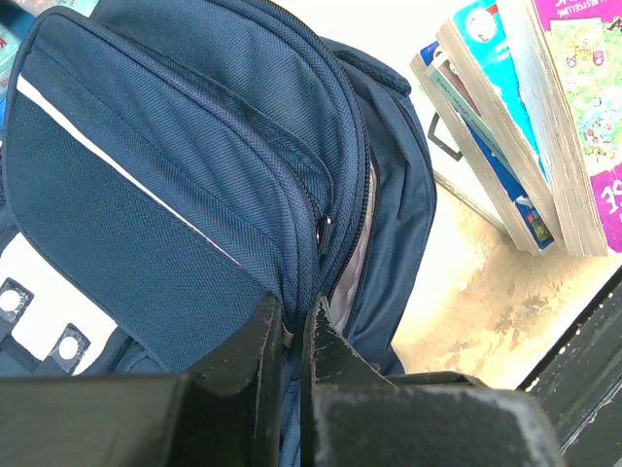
The distance from the camera to the point at [570, 186] is 255 millimeters.
The direct distance between the point at [187, 106] and the point at [148, 150] works out to 28 millimeters.
distance from the point at [514, 119] to the point at [493, 119] is roughly 19 millimeters
From the point at [154, 210] to the point at [415, 330] it is 283 millimeters.
Relative to the camera, the point at [493, 119] sits at a depth of 285 millimeters.
The distance between the lens and the point at [514, 119] is 269 millimeters.
Comparing the point at [154, 210] with the point at [415, 330], the nearer to the camera is the point at [154, 210].
